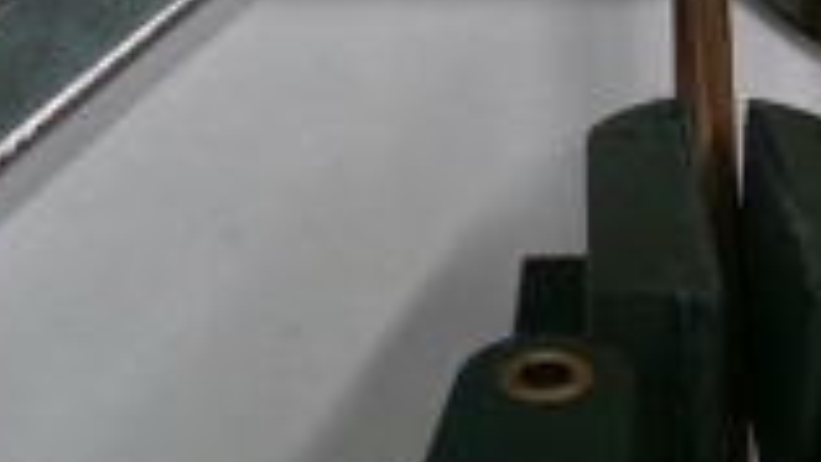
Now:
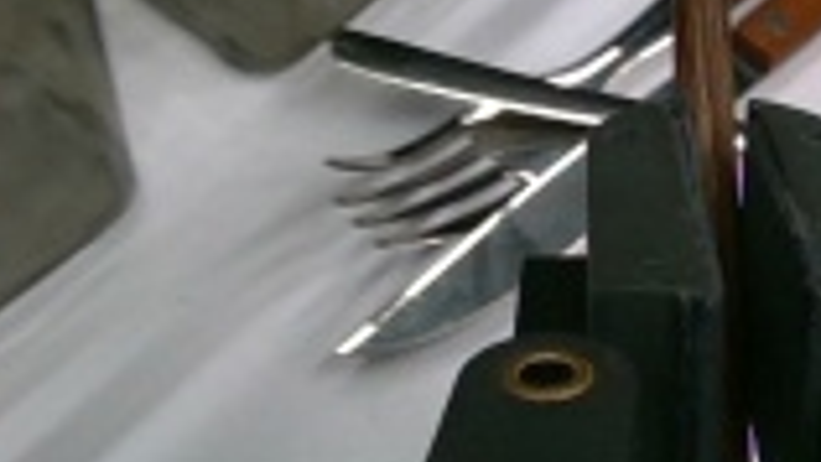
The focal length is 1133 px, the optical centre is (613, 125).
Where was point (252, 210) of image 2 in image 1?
out of view
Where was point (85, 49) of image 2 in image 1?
out of view
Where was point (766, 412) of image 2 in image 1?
on the gripper
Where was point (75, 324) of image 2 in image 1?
out of view
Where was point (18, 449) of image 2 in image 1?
out of view
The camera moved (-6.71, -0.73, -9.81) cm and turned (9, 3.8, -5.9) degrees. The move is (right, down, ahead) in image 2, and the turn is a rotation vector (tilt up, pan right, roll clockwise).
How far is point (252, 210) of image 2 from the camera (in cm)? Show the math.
Same point in image 1: out of view, so can't triangulate
Depth by eye ≈ 20.6 cm
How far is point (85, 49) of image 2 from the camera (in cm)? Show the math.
Same point in image 1: out of view, so can't triangulate
Depth by eye ≈ 16.7 cm
